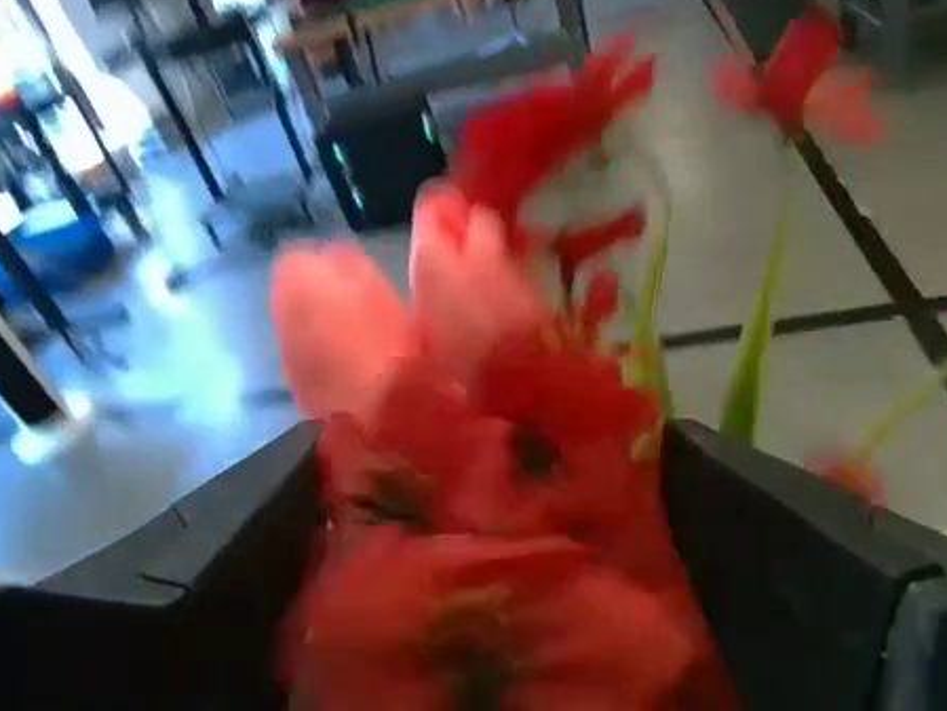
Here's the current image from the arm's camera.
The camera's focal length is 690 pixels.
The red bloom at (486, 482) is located 0.02 meters from the end effector's fingertips.
